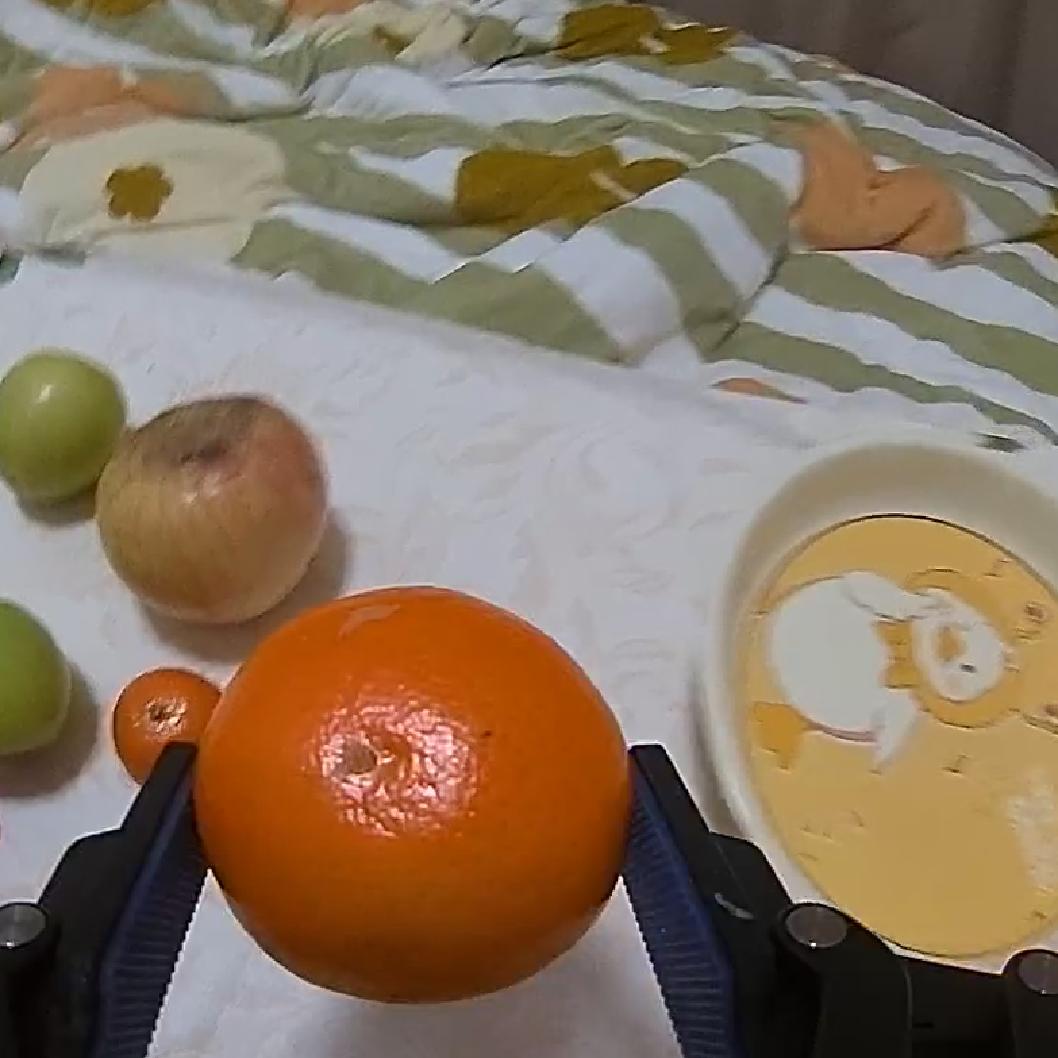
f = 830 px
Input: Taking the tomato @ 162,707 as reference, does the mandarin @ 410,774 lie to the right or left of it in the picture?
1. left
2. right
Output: 2.
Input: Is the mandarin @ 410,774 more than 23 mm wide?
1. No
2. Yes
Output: 2.
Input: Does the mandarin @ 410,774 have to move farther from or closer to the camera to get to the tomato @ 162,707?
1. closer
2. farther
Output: 2.
